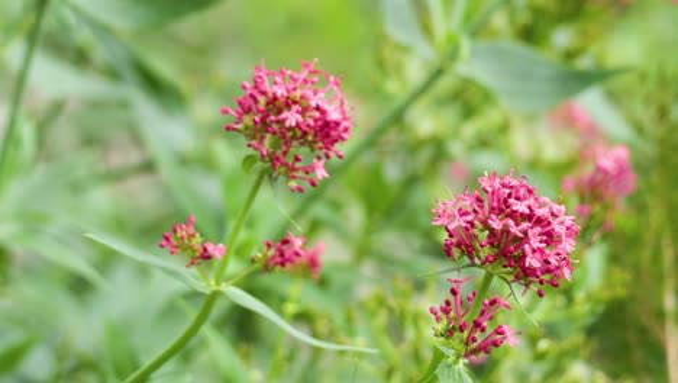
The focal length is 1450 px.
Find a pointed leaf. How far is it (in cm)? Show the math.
Position in the image: (526, 76)
Endpoints: (461, 64), (617, 71)
Apparent size = √((617 − 461)² + (71 − 64)²) = 156 px
True size ≈ 6.5 cm
Distance = focal length × true size ÷ apparent size = 1450 × 6.5 ÷ 156 = 60.4 cm
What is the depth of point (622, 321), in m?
0.63
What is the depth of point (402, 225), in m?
0.71
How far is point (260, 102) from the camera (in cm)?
39.1
